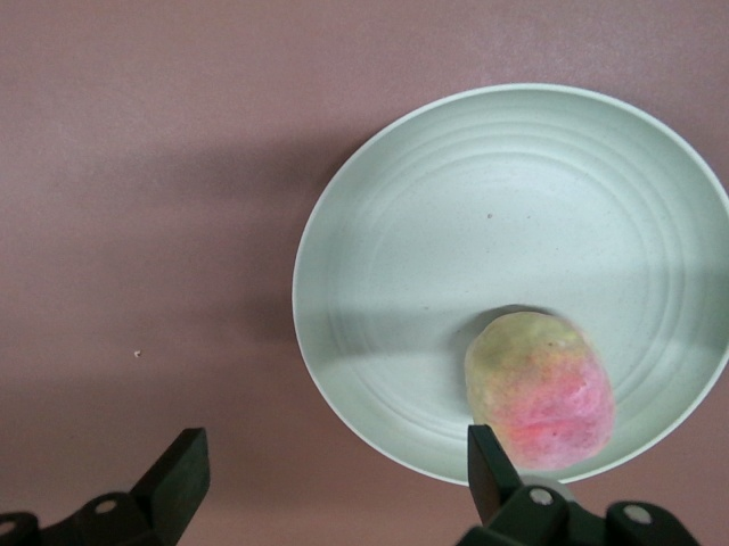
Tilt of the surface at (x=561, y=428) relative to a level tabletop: 10 degrees
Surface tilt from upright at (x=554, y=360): 35 degrees
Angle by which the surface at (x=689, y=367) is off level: 34 degrees
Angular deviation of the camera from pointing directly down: 20 degrees
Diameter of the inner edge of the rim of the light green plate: 21cm
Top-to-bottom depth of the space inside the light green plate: 2cm
